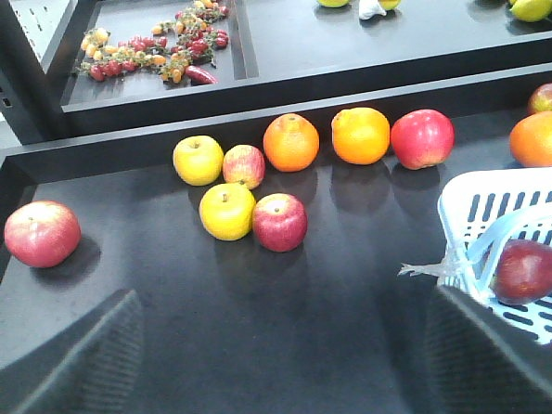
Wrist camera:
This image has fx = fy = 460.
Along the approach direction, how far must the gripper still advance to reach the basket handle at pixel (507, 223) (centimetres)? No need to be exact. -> About 25 centimetres
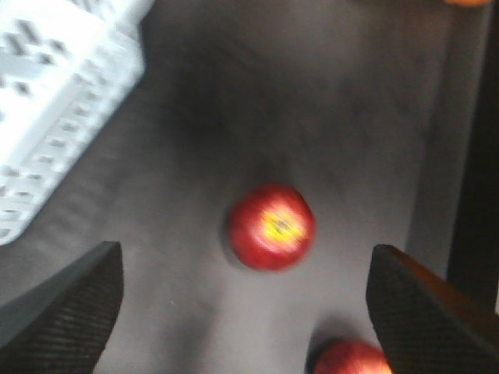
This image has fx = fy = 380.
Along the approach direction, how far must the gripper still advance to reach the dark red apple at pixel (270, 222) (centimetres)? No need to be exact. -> About 17 centimetres
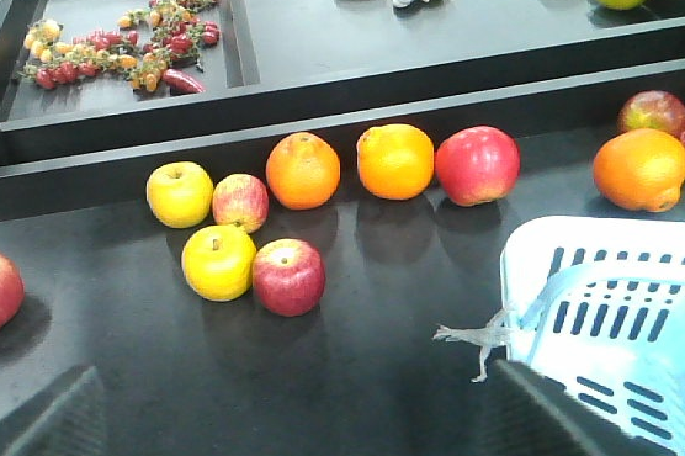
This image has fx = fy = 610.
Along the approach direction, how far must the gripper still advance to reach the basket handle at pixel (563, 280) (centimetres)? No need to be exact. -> About 23 centimetres
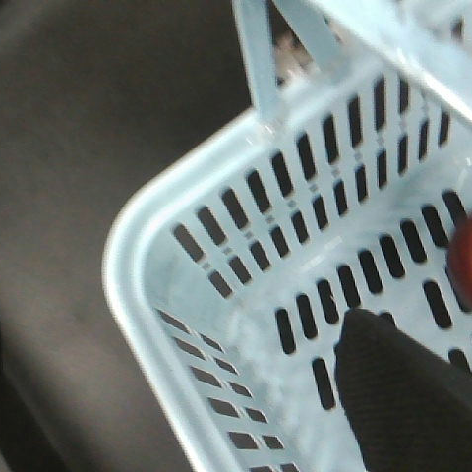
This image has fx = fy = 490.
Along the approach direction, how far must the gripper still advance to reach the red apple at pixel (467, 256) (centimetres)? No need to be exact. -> About 16 centimetres
